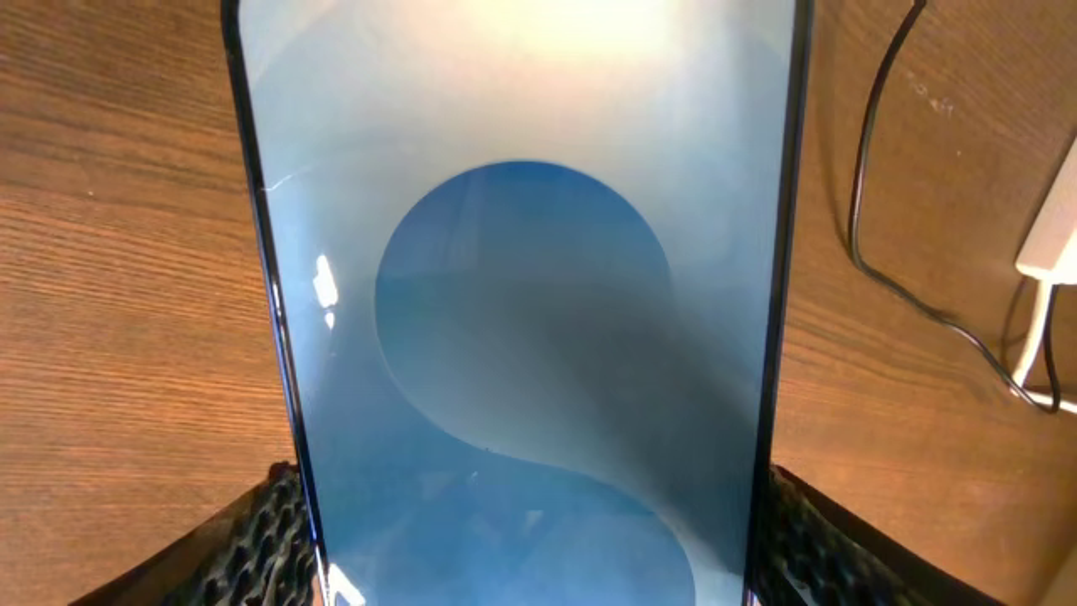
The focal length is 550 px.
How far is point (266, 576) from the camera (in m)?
0.076
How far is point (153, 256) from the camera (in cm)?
18.4
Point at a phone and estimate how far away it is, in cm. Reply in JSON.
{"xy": [522, 154], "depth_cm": 7.5}
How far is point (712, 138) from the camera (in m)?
0.074
